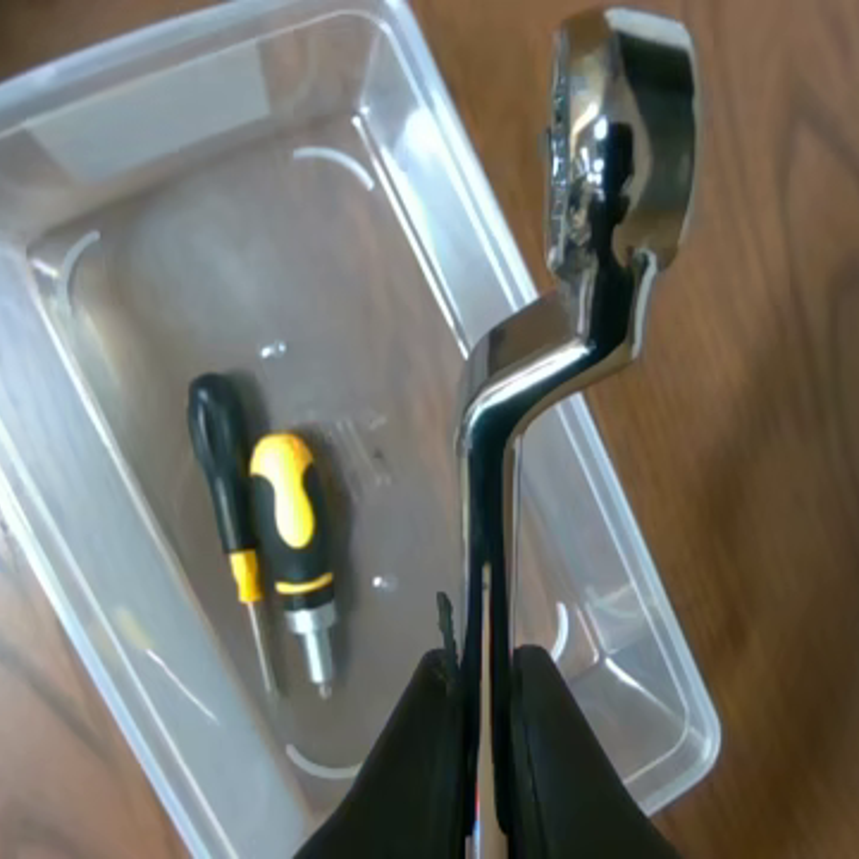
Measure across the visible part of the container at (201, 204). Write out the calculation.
Actual size ≈ 18.4 cm
Opposite edges: (17, 529), (527, 279)
Size in the image = √((527 - 17)² + (529 - 279)²) = 568 px
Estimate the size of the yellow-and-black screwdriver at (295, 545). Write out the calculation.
Actual size ≈ 12.5 cm
Opposite edges: (276, 433), (320, 694)
Size in the image = √((320 - 276)² + (694 - 433)²) = 265 px
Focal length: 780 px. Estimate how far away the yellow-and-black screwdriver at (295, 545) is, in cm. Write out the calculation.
Distance from the camera = focal length × actual size / size in the image = 780 × 12.5 / 265 = 36.8 cm
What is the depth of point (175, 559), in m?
0.34
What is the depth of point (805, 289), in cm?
40.1
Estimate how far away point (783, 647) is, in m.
0.41
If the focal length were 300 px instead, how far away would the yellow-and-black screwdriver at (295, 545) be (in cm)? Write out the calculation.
Distance from the camera = focal length × actual size / size in the image = 300 × 12.5 / 265 = 14.2 cm
